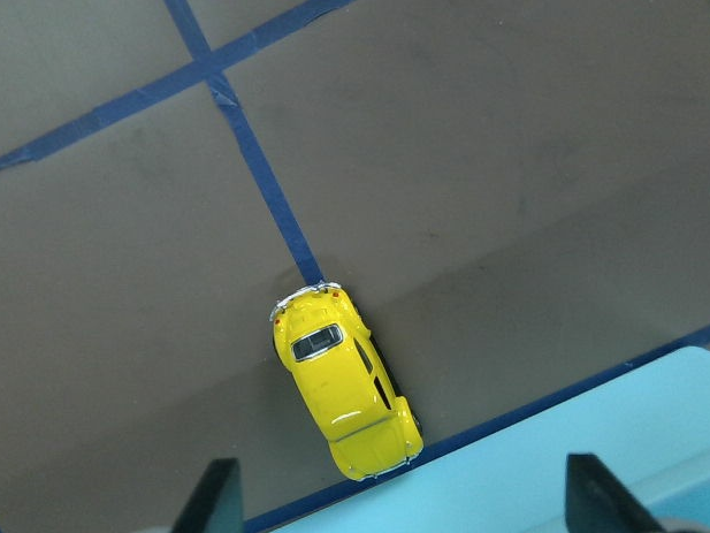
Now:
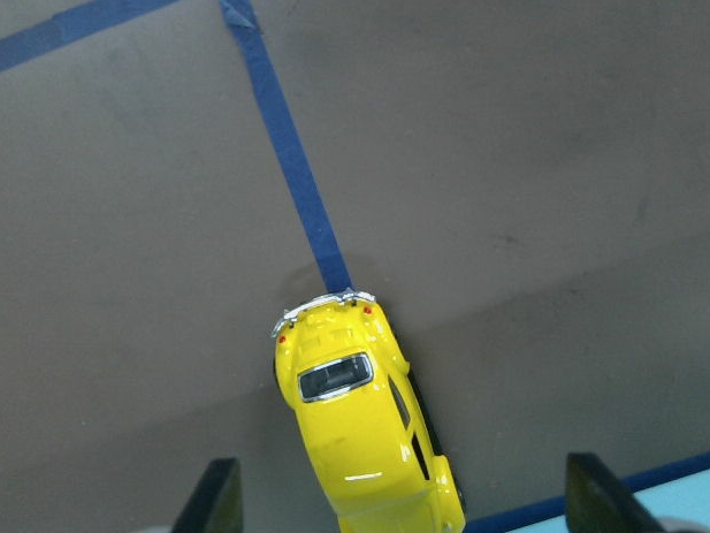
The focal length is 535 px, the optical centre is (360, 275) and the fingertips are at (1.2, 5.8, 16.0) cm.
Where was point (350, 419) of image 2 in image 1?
[330, 369]
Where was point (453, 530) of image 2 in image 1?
[413, 447]
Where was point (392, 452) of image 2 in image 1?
[361, 390]
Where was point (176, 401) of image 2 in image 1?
[203, 377]
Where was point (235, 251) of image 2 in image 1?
[237, 263]
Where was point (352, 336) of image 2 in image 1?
[326, 313]
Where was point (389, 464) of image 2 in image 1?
[360, 399]
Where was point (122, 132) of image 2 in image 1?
[149, 186]
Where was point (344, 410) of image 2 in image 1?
[325, 364]
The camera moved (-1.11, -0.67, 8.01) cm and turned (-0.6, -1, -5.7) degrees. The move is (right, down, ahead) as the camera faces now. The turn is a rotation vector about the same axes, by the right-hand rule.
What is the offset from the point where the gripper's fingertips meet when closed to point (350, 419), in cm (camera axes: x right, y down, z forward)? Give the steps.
Same point in image 1: (330, 369)
Lens distortion: small
Corrected for the turn = (330, 369) rotated by (0.6, 1, 5.7) degrees = (331, 360)
Parallax in y = 360 - 419 = -59 px
Pixels from centre = 360 - 275 = 85 px
Depth = (focal length * move down - pixels from centre * move ahead) / parallax = (535 * (-0.67) - 85 * 8.01) / (-59) = (-358.45 - 680.85) / (-59) = -1039.3 / (-59) = 17.6 cm
Right of the camera = (x - centre x) * depth / focal length = (350 - 360) * 17.6 / 535 = -0.3 cm
Down from the camera = (y - centre y) * depth / focal length = (419 - 275) * 17.6 / 535 = 4.7 cm
From the fingertips = (right, down, depth) - fingertips = (-0.3, 4.7, 17.6) - (1.2, 5.8, 16.0) = (-1.5, -1.1, 1.6) cm
If I closed now, would that point be between the fingertips? no
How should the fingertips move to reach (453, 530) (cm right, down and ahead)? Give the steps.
Same point in image 1: (413, 447)
Lens distortion: small
Corrected for the turn = (413, 447) rotated by (0.6, 1, 5.7) degrees = (405, 446)
Parallax in y = 446 - 530 = -84 px
Pixels from centre = 446 - 275 = 171 px
Depth = (focal length * move down - pixels from centre * move ahead) / parallax = (535 * (-0.67) - 171 * 8.01) / (-84) = (-358.45 - 1369.71) / (-84) = -1728.16 / (-84) = 20.6 cm
Right of the camera = (x - centre x) * depth / focal length = (453 - 360) * 20.6 / 535 = 3.6 cm
Down from the camera = (y - centre y) * depth / focal length = (530 - 275) * 20.6 / 535 = 9.8 cm
From the fingertips = (right, down, depth) - fingertips = (3.6, 9.8, 20.6) - (1.2, 5.8, 16.0) = (2.4, 4.0, 4.6) cm
If I closed now, would that point be between the fingertips? no
